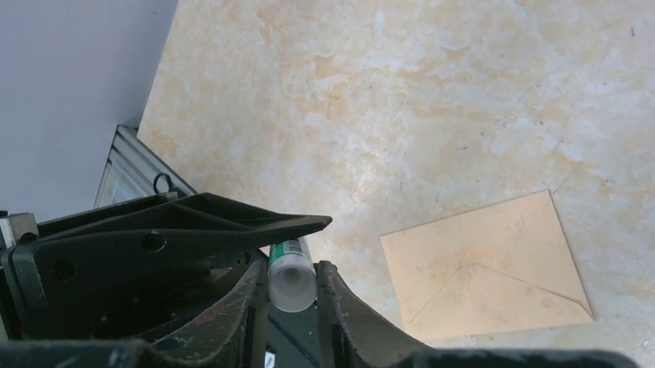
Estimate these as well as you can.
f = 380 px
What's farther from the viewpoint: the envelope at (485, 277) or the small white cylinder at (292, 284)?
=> the envelope
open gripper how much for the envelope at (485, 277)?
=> 11.0 cm
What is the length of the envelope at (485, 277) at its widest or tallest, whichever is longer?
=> 15.8 cm
